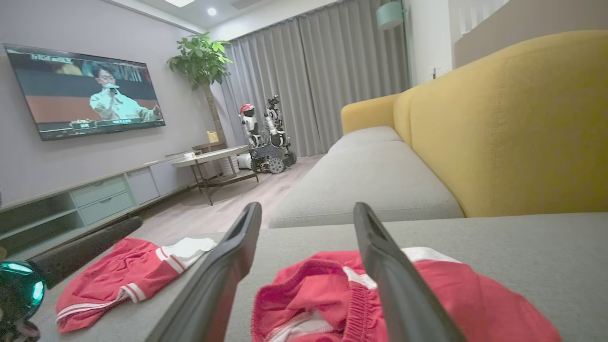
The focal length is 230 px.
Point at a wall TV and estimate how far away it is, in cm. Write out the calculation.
Position in the image: (85, 90)
Edge pixels: (81, 54), (91, 135)
Size in pixels = √((91 - 81)² + (135 - 54)²) = 82 px
Physical size ≈ 73.1 cm
Distance from the camera = focal length · physical size / size in pixels = 230 · 73.1 / 82 = 205.0 cm
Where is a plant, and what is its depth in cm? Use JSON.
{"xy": [201, 56], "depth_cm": 306.5}
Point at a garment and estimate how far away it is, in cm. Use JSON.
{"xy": [474, 304], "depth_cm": 17.6}
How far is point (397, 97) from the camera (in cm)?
250.0
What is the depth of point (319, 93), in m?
3.62
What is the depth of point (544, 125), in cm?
43.3
